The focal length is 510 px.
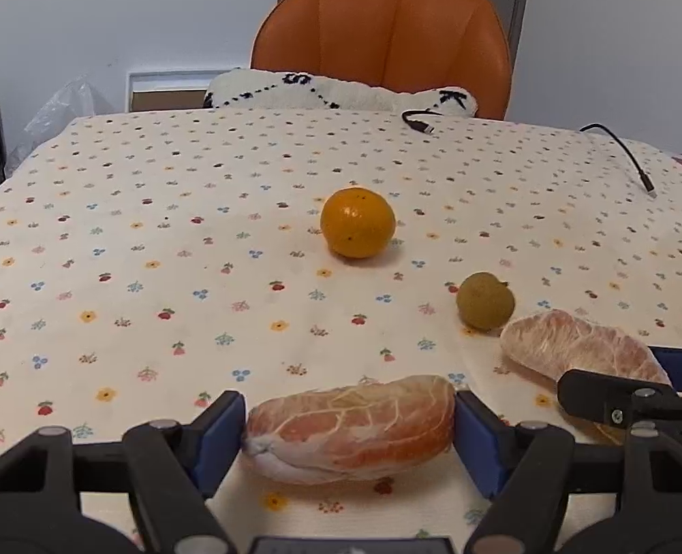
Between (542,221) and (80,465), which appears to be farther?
(542,221)

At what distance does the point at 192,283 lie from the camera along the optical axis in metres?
0.240

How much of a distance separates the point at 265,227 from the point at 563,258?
185mm

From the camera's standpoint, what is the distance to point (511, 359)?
0.711ft

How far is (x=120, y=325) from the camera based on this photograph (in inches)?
8.26

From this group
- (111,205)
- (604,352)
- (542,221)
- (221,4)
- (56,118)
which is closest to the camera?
(604,352)

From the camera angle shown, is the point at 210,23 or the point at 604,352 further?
the point at 210,23

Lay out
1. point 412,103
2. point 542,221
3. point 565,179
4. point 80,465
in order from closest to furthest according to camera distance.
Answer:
point 80,465 → point 542,221 → point 565,179 → point 412,103

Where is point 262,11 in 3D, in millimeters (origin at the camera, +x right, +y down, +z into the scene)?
(-258, -864, 1476)

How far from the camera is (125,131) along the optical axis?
419mm

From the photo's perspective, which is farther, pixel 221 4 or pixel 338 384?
pixel 221 4

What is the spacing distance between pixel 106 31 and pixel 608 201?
1593 mm

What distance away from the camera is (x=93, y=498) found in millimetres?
137

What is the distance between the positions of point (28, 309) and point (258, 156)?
0.222m

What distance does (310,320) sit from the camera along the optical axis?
227 millimetres

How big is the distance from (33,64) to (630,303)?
5.906ft

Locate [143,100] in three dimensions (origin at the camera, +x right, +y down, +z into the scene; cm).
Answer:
(-63.5, -56.6, 147.1)

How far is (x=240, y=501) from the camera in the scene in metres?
0.149

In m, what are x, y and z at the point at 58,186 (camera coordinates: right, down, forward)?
(-0.201, -0.064, 0.317)

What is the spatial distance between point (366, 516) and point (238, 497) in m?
0.041

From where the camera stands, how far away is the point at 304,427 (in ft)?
0.446

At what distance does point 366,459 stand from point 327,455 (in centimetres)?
1.1

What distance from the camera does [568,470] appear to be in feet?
0.269
